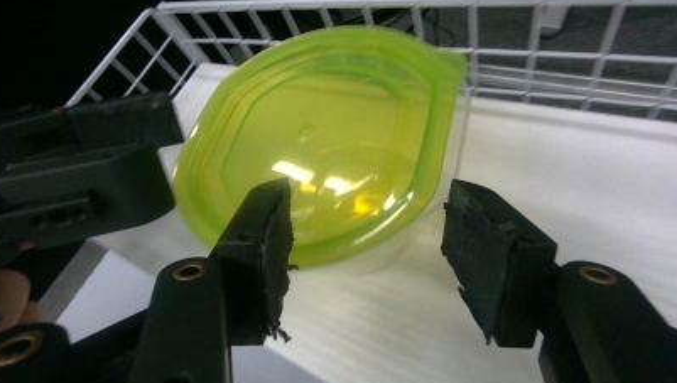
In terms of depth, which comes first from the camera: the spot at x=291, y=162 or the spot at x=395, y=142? spot at x=395, y=142
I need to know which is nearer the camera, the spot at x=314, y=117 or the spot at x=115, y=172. spot at x=115, y=172
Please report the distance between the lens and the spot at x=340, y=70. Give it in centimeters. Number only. 14.1
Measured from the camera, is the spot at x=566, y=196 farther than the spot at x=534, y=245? Yes.
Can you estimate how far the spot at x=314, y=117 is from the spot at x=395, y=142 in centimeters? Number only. 3.7
